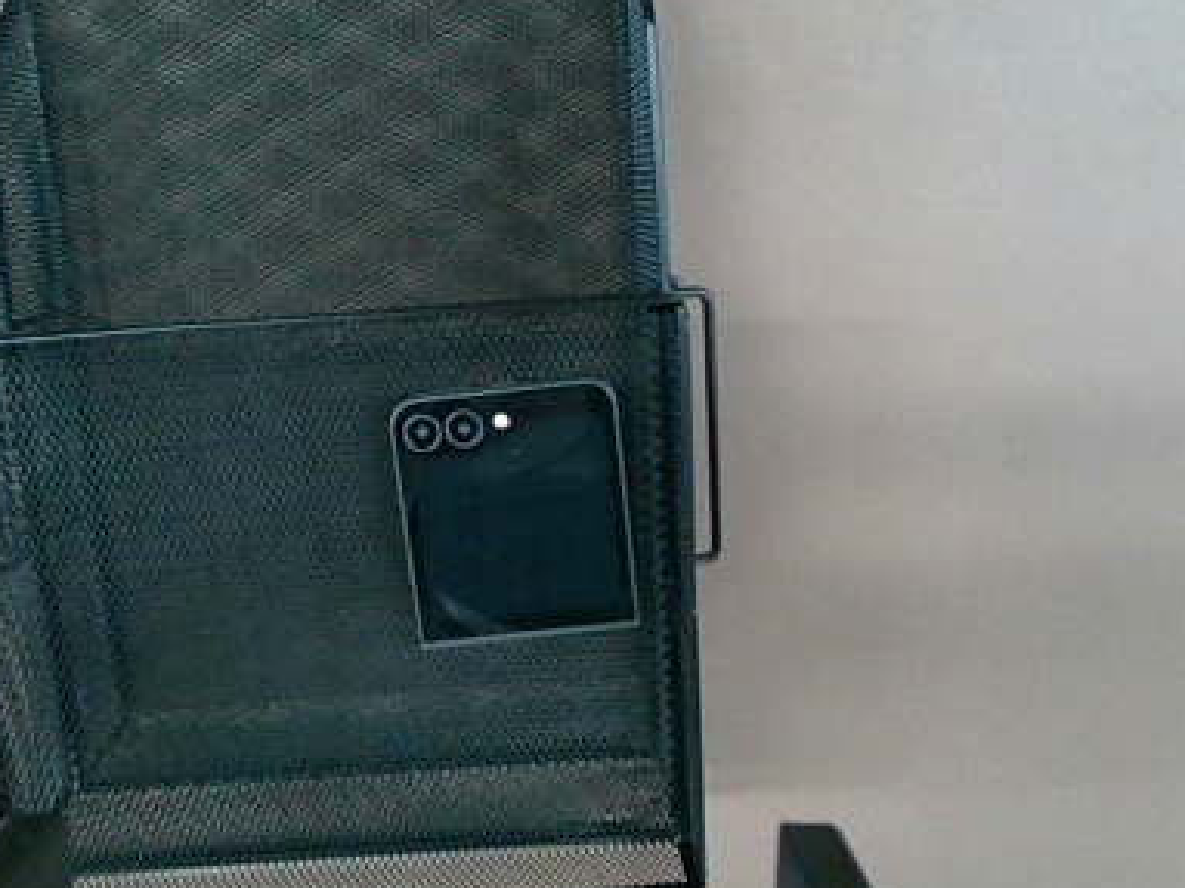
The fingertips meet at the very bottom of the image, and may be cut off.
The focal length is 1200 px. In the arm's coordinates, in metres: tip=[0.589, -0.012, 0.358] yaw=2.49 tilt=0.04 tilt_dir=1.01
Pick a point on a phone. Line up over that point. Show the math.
Phone: at (512, 471)
Going straight down, the gripper lands at: (471, 496)
Offset right in the picture ≈ 0.013 m
Offset up in the picture ≈ 0.008 m
Picture right, in the arm's axes = (cos(yaw), sin(yaw)) = (cos(2.49), sin(2.49)) = (-0.795, 0.606)
Picture up, in the arm's axes = (-sin(yaw), cos(yaw)) = (-0.606, -0.795)
Move = offset right × picture right + offset up × picture up = 0.013 × (-0.795, 0.606) + 0.008 × (-0.606, -0.795) = (-0.015, 0.002) m
Goal = tip + move = (0.589, -0.012) + (-0.015, 0.002) = (0.574, -0.010) m
Length of the move = √((-0.015)² + 0.002²) = 0.015 m
Lined up already (within 0.02 m)? 0.015 < 0.02, so yes
